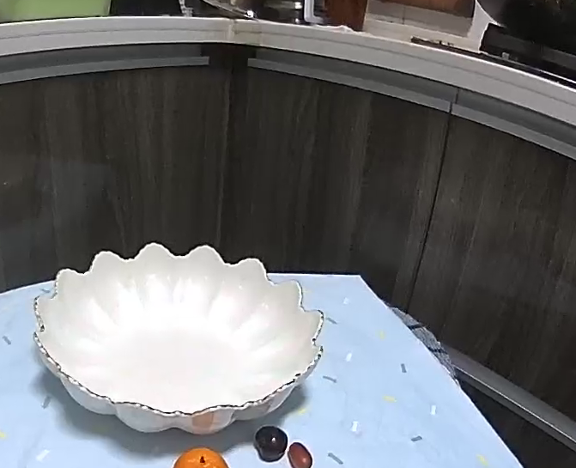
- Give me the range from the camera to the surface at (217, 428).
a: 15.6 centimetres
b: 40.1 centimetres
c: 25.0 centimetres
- b
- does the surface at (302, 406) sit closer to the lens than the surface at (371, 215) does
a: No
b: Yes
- b
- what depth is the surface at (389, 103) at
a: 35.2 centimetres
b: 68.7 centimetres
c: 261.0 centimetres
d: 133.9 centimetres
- b
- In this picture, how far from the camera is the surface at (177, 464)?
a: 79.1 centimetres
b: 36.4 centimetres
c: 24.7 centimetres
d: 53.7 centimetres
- b
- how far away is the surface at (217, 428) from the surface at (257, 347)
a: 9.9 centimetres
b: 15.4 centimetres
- b
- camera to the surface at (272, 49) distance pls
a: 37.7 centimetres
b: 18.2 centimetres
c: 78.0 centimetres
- c
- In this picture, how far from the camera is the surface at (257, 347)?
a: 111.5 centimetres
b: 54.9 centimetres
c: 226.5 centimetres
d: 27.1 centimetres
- b
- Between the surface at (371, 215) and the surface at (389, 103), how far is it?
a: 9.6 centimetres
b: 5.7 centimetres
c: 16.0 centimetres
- c
